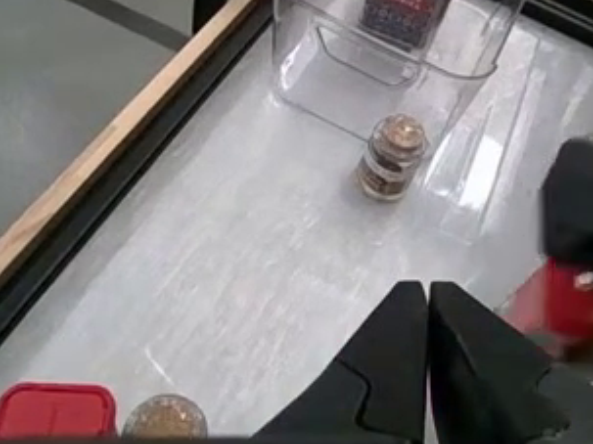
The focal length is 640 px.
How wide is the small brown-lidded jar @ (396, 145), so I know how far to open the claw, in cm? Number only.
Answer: 3.9
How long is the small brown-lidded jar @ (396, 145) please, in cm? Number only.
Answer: 6.6
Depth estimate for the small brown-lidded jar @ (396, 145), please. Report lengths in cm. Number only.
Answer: 44.3
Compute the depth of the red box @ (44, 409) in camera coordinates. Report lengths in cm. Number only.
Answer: 26.7
